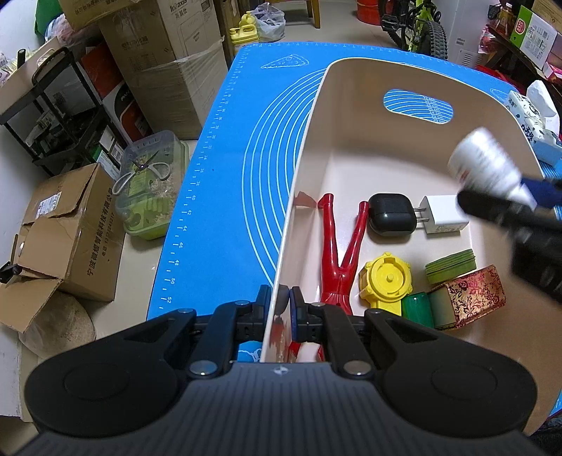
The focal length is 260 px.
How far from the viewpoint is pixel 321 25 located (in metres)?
1.507

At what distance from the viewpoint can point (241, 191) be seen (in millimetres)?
290

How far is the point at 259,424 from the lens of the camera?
0.041 m

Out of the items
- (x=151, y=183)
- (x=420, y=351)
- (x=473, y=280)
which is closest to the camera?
(x=420, y=351)

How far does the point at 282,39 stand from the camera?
1.401 m

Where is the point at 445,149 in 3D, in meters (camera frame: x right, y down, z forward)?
(0.193, -0.094, 0.260)

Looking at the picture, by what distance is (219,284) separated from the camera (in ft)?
0.797

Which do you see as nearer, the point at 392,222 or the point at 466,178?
the point at 466,178

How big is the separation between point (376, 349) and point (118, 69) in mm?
1069

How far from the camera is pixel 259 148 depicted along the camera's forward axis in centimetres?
31.8

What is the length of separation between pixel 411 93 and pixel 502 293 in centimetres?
34.9

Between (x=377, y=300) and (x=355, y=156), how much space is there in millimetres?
172

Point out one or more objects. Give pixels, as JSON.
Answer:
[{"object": "cream bin", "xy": [302, 165]}]

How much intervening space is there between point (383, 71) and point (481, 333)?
0.275 m

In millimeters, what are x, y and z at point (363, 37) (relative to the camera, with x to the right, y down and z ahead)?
(549, -1312, 1387)

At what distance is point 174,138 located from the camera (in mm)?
751

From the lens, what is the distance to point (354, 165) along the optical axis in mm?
292
